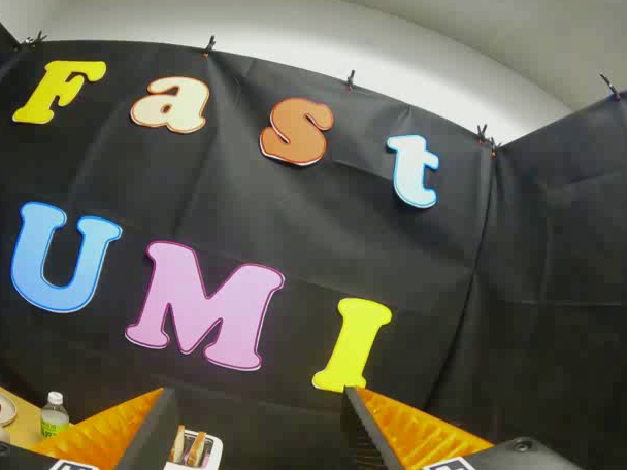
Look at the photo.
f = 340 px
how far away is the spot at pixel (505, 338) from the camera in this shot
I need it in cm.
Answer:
Approximately 81.9 centimeters.
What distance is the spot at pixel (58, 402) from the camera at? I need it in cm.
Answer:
Around 41.9 centimeters.
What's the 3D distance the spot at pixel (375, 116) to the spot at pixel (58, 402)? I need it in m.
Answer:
Around 1.209 meters, point to point.
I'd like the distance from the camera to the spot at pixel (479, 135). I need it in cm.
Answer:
It's about 115.2 centimeters away.
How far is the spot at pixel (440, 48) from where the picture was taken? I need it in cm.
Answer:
The camera is 132.8 centimeters from the spot at pixel (440, 48).
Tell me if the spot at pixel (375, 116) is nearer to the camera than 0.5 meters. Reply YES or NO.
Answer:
NO
